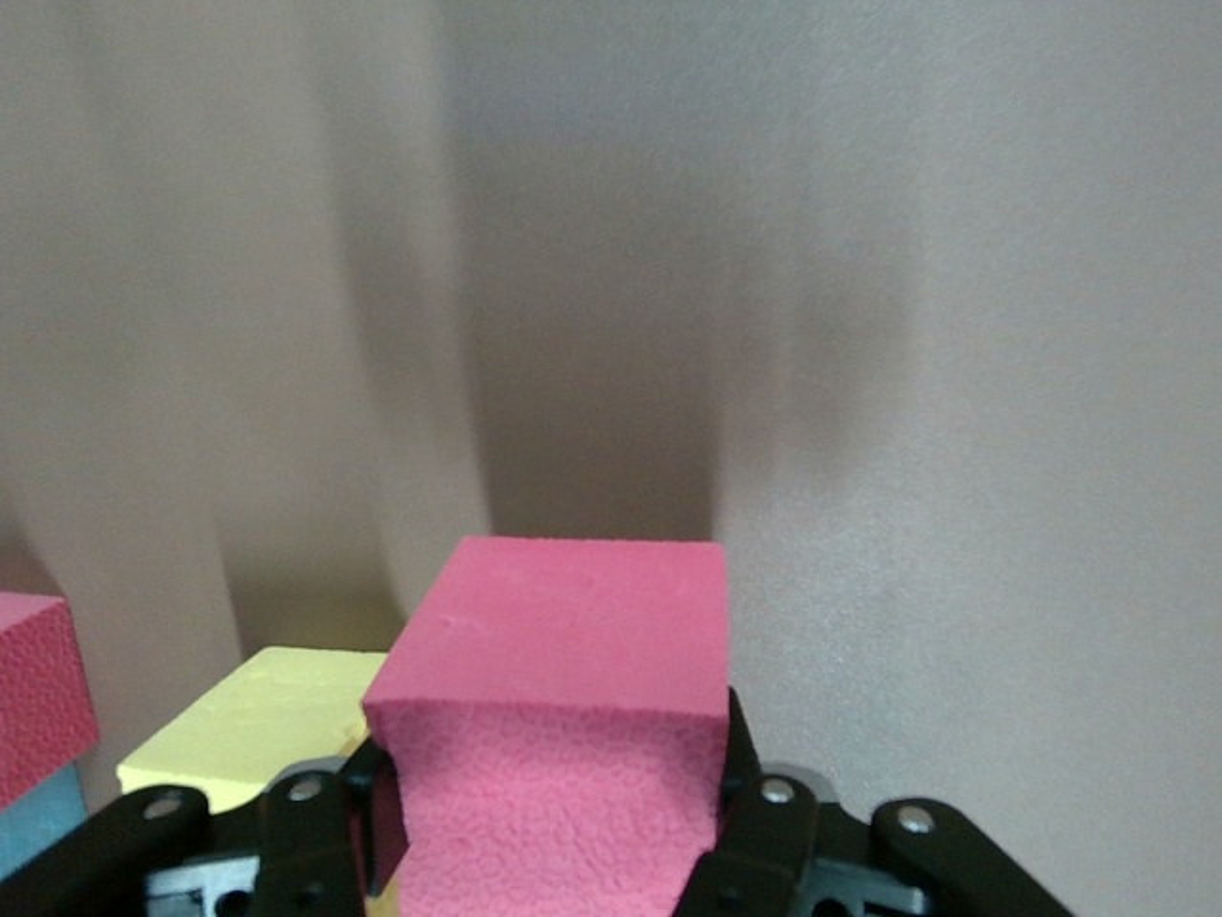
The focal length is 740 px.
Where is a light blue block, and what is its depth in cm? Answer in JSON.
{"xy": [48, 810], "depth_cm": 27.4}
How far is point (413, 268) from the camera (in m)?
0.202
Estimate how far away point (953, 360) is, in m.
0.180
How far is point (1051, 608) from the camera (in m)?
0.191
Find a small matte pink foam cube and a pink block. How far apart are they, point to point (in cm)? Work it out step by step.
Small matte pink foam cube: pixel (545, 705), depth ≈ 12.1 cm
Pink block: pixel (48, 725), depth ≈ 25.7 cm
Offset across the image ≈ 19.4 cm
Depth offset = 25.7 - 12.1 = 13.6 cm
Straight-line distance = sqrt(offset across the image^2 + depth offset^2) = sqrt(19.4^2 + 13.6^2) = 23.7 cm
